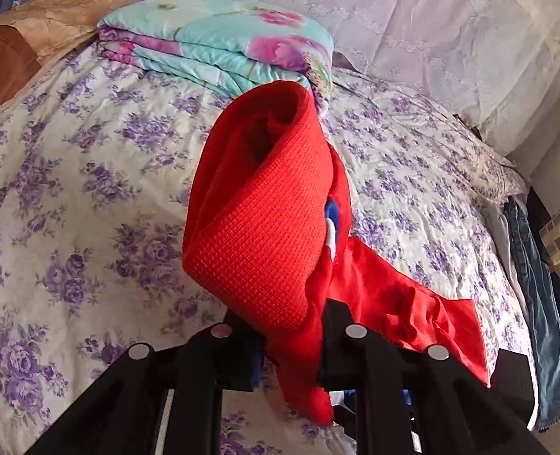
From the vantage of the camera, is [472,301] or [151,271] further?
[472,301]

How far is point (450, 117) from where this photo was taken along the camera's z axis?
685mm

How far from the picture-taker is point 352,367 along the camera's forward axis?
6.9cm

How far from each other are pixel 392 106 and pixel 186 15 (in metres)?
0.591

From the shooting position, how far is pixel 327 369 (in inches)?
2.70

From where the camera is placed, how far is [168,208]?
0.239m

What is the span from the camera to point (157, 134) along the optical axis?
0.923 ft

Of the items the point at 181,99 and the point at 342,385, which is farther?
the point at 181,99

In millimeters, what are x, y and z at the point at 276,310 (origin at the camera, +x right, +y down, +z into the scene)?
(-1, 22, 69)

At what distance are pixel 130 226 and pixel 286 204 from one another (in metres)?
0.192

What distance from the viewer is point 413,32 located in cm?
55.2

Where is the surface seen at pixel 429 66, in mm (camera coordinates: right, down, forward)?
(448, -479, 610)

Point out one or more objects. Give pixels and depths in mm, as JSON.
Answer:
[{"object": "bed", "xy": [71, 198], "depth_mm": 189}, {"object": "folded quilt", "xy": [220, 42], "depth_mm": 332}]

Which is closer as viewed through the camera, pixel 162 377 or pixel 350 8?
pixel 162 377

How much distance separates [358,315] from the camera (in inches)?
9.81

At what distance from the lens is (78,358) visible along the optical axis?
0.420 feet

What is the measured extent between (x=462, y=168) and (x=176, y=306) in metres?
0.841

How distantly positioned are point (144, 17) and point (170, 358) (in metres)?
0.494
